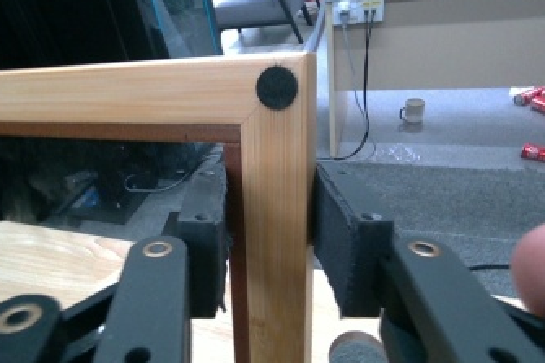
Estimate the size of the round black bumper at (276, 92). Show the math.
Real span: about 1.0 cm
Edges: (276, 65), (276, 109)
Span in the image = 109 - 65 = 44 px
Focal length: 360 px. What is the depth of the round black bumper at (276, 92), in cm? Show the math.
Depth = focal length * real span / span in the image = 360 * 1.0 / 44 = 8.2 cm
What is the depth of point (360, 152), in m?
1.650
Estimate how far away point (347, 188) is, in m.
0.085
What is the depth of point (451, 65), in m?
1.263
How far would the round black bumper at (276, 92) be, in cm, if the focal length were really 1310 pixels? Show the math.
Depth = focal length * real span / span in the image = 1310 * 1.0 / 44 = 29.8 cm
